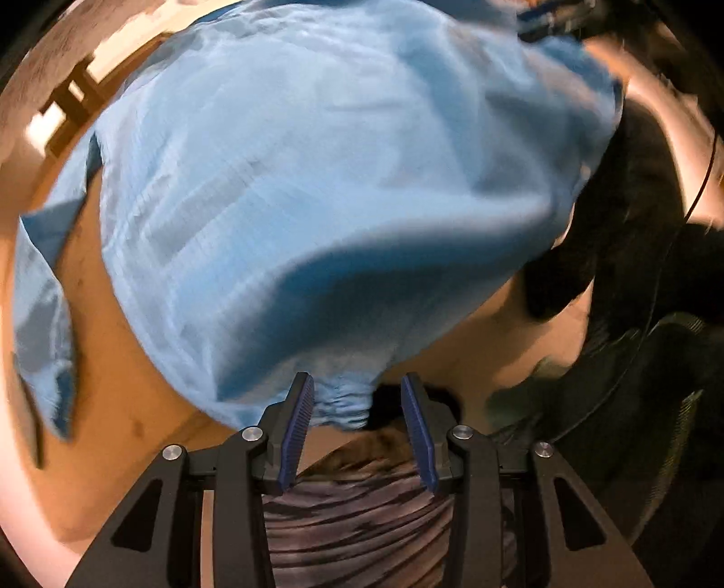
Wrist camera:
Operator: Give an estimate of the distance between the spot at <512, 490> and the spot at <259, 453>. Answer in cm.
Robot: Approximately 7.7 cm
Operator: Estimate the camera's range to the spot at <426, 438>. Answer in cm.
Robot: Approximately 7.3 cm
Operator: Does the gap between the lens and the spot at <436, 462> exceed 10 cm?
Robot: No
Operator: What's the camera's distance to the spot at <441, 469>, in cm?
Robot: Approximately 6.3 cm
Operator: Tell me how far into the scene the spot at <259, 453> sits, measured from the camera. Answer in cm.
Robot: Approximately 6.8 cm
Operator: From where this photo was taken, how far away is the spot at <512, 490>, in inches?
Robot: Approximately 2.4 in
